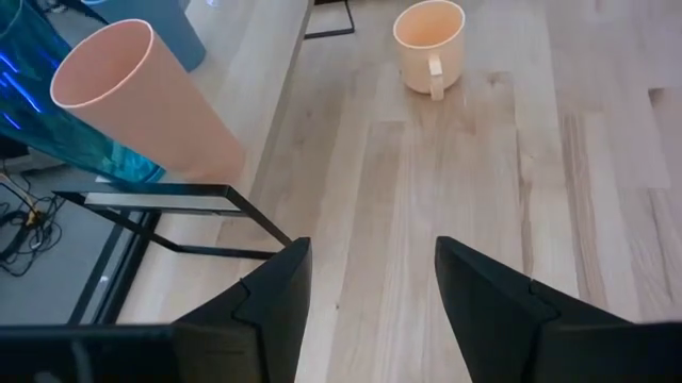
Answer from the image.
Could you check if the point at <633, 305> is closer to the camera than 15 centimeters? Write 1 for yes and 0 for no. 0
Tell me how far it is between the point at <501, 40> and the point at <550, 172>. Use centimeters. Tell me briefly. The estimated distance from the point at <550, 172> to the point at <501, 40> is 22.6 centimeters.
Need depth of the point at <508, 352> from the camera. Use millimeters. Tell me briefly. From the lens, the point at <508, 352> is about 68 millimeters away.
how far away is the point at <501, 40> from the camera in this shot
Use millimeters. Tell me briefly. From the viewpoint of this photo, the point at <501, 40> is 495 millimeters away.
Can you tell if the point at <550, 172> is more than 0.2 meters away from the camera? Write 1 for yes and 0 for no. 1
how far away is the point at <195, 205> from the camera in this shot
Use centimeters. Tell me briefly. The point at <195, 205> sits 30.0 centimeters from the camera.
